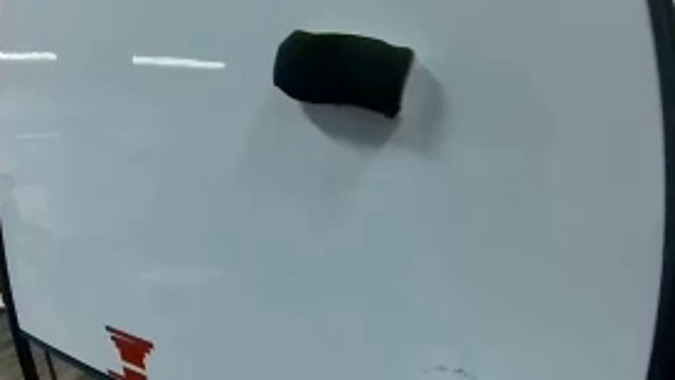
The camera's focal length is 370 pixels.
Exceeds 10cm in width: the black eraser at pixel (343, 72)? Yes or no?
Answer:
no
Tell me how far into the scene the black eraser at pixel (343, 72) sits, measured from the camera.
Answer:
approximately 27.7cm
